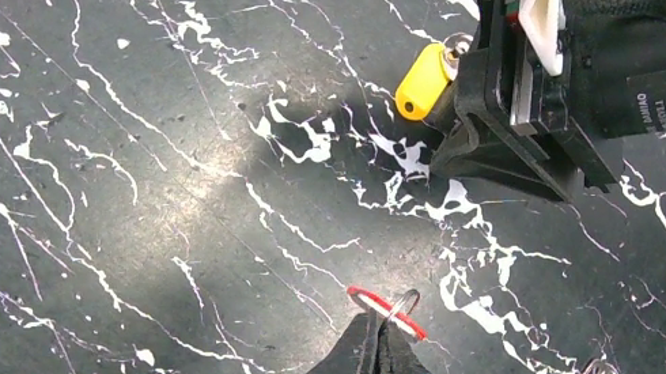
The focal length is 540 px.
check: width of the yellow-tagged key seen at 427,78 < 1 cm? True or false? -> false
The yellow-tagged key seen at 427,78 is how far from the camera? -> approx. 11.7 in
